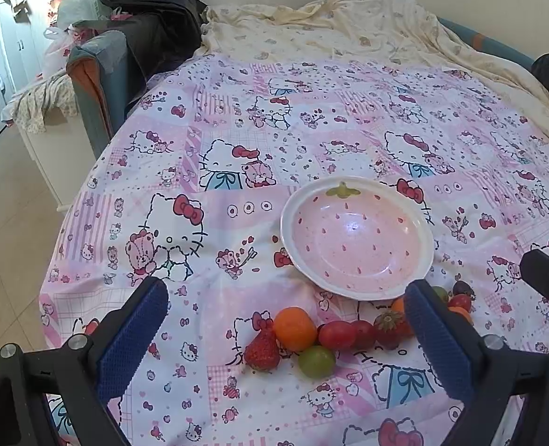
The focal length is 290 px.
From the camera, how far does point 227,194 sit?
0.384 meters

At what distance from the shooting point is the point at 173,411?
203mm

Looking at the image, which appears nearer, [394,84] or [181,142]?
[181,142]

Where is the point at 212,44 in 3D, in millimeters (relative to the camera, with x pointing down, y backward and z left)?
(-607, -839, 219)

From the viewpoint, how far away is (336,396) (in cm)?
21.0

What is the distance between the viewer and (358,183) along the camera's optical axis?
16.09 inches

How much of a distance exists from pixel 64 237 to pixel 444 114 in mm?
799

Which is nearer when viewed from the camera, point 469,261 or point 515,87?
point 469,261

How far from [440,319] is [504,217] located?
425 mm

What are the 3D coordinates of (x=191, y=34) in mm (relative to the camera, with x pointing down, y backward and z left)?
(-753, -955, 346)

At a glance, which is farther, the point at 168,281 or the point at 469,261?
the point at 469,261

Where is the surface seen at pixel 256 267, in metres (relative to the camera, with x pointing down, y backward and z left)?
(0.050, -0.325, 0.020)

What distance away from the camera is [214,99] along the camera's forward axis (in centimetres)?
54.1

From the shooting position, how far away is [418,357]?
23.8 cm

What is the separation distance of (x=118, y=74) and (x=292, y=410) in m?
0.605

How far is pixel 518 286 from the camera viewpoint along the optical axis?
0.912 ft

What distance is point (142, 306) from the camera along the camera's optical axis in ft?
0.299

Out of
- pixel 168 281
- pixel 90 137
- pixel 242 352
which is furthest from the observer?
pixel 90 137

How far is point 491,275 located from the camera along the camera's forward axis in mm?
294

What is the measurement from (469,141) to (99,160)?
70.6cm

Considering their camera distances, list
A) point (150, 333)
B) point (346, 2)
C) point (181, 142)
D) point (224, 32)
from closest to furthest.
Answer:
point (150, 333) < point (181, 142) < point (224, 32) < point (346, 2)

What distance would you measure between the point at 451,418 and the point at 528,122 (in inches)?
34.69

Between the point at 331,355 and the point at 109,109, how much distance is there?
53.3 cm
